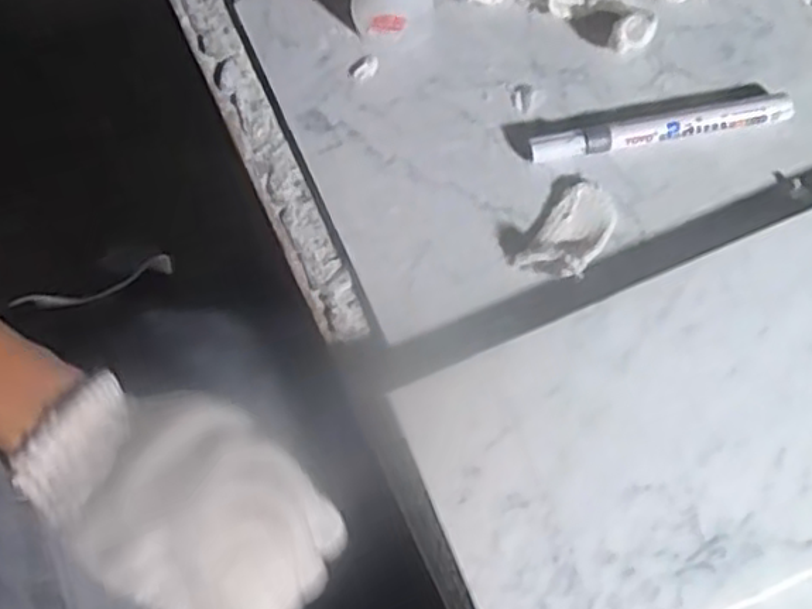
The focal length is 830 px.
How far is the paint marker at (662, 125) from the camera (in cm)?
45.6
